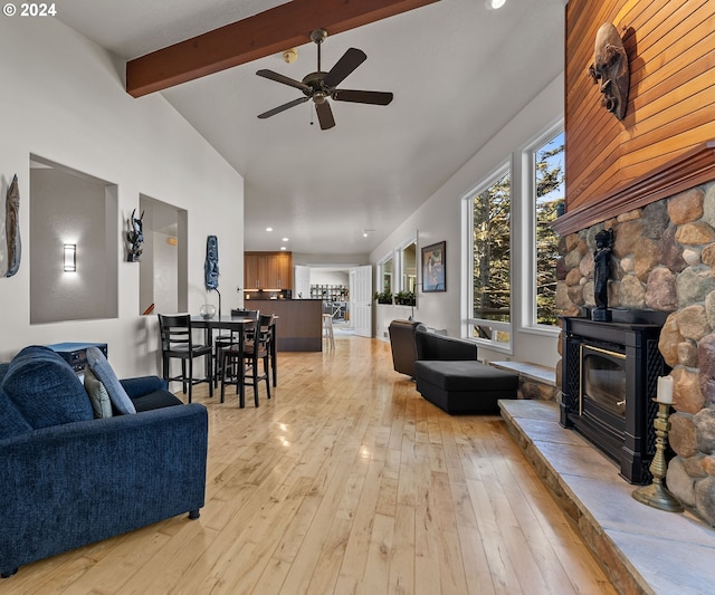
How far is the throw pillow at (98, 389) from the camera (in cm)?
181.4
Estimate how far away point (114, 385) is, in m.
1.909
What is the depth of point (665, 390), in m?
1.599
